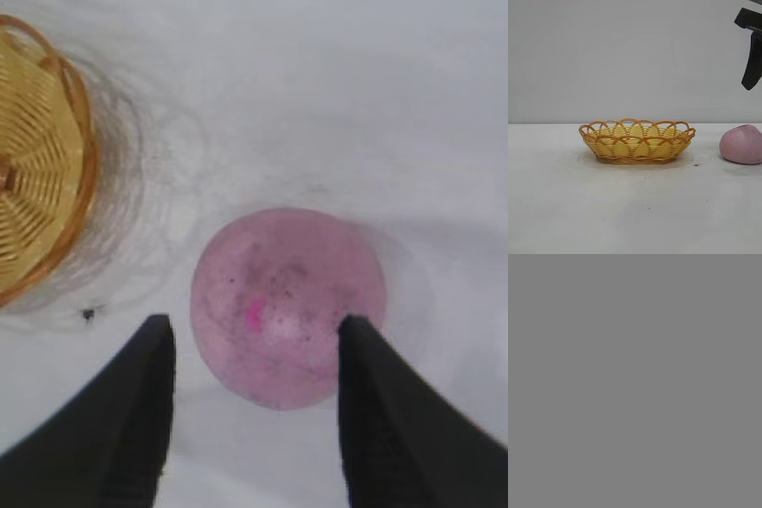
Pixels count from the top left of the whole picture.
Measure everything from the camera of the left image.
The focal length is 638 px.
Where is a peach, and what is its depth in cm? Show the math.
Position in the image: (289, 306)
Edge pixels: (253, 401), (316, 211)
Size in the image = √((316 - 253)² + (401 - 211)²) = 200 px
True size ≈ 6.6 cm
Distance from the camera = focal length · true size / size in the image = 638 · 6.6 / 200 = 21.1 cm
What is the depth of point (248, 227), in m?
0.222
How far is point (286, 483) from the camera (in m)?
0.213
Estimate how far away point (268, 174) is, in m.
0.233
